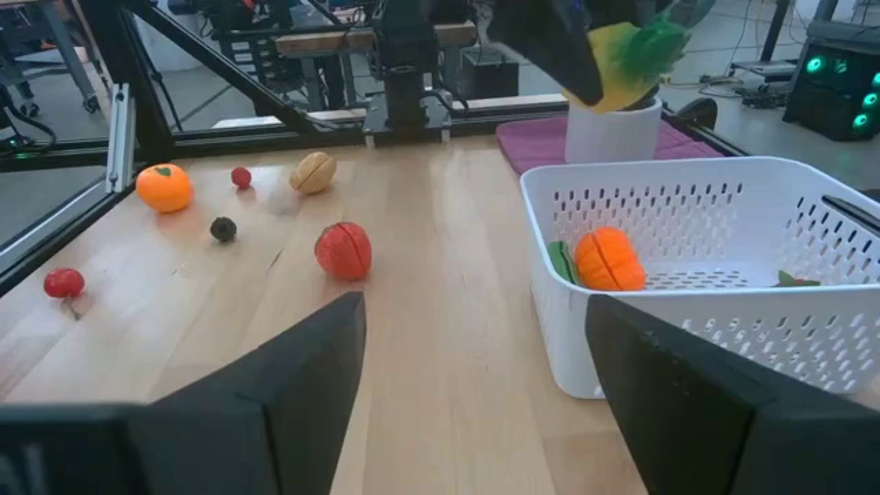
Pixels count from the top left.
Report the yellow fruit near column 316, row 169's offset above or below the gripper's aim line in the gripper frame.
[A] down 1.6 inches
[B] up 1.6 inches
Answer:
A
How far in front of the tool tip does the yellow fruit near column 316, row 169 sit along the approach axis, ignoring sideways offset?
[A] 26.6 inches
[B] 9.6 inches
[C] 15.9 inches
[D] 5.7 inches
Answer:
C
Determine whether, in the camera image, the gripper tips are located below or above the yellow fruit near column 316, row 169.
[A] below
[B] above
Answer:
A
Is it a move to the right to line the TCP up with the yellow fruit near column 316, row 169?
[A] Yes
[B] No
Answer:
B
